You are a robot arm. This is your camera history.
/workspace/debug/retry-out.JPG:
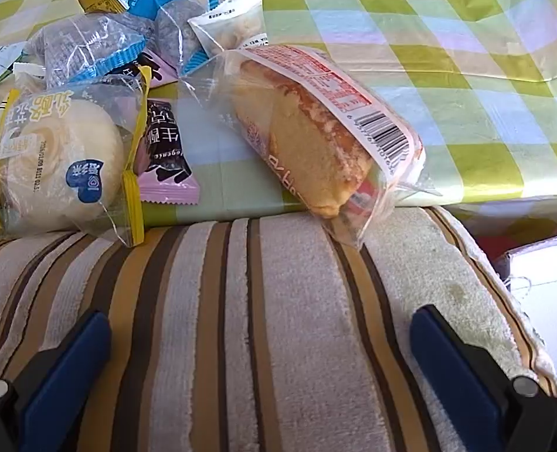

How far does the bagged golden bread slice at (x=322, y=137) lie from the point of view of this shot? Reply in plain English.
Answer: Close to 6 inches.
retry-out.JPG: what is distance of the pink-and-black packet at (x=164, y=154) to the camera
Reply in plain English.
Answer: 7 inches or so.
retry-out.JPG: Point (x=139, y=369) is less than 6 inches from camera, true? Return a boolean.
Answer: true
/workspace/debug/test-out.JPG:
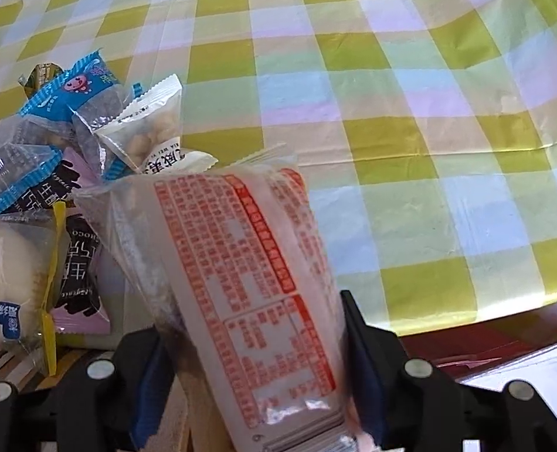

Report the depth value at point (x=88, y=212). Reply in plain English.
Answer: The camera is 4 inches from point (x=88, y=212).
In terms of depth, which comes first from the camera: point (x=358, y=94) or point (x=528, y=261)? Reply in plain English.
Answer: The closer one is point (x=528, y=261).
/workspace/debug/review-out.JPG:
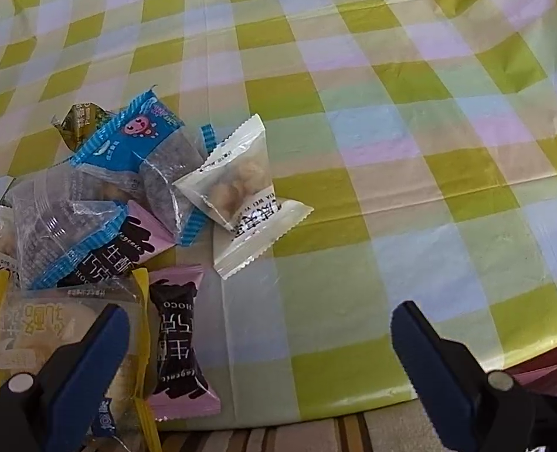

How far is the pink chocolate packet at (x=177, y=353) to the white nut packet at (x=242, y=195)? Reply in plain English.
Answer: 4 inches
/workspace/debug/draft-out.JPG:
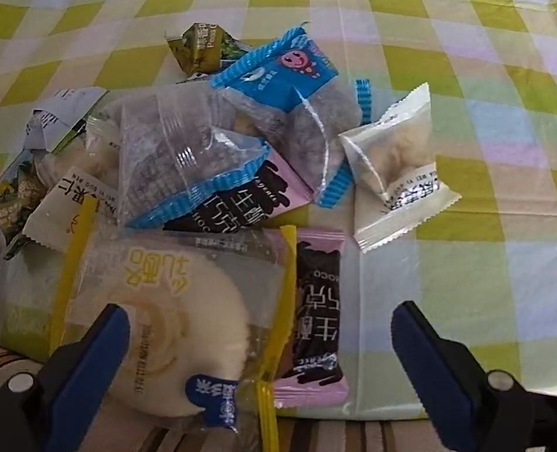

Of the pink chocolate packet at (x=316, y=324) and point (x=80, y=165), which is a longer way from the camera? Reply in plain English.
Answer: My answer is point (x=80, y=165).
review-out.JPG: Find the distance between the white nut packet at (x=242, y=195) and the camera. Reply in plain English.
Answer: Somewhere near 8 inches.
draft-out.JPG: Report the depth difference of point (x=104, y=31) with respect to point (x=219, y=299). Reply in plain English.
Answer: Point (x=104, y=31) sits 6 inches further back.
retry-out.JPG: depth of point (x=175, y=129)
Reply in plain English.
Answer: The camera is 7 inches from point (x=175, y=129).
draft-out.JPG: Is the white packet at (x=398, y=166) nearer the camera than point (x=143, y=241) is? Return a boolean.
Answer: false
